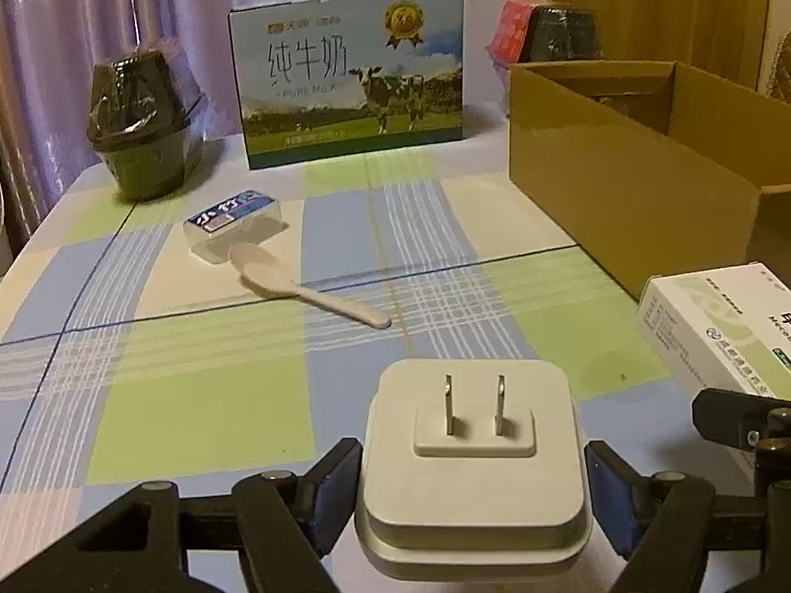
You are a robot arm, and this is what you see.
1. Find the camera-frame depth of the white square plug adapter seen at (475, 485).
12.8cm
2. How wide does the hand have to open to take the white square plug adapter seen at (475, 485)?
5.5cm
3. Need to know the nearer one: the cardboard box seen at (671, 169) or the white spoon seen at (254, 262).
The cardboard box
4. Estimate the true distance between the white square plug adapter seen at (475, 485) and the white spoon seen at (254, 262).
36.3cm
